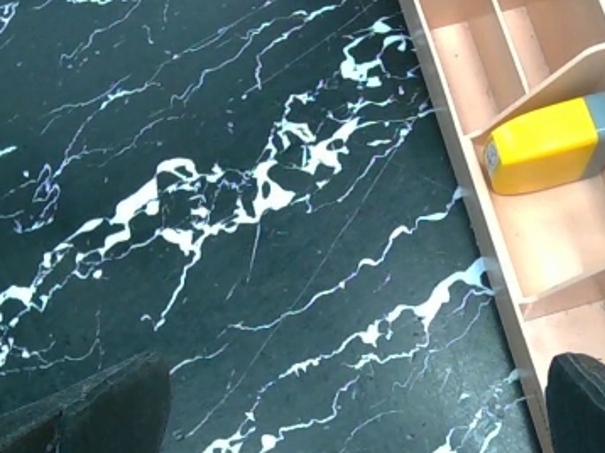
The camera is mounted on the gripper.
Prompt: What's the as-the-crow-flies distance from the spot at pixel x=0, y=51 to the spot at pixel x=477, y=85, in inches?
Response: I'd say 11 in.

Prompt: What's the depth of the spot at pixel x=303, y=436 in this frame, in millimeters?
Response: I'd estimate 305 mm.

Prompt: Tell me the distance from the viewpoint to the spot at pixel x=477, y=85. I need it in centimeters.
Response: Looks like 34 cm.

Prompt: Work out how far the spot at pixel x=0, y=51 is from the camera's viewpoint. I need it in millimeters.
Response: The spot at pixel x=0, y=51 sits about 408 mm away.

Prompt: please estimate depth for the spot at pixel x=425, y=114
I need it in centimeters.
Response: 35 cm or so.

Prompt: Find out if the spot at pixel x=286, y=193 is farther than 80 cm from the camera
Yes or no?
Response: No

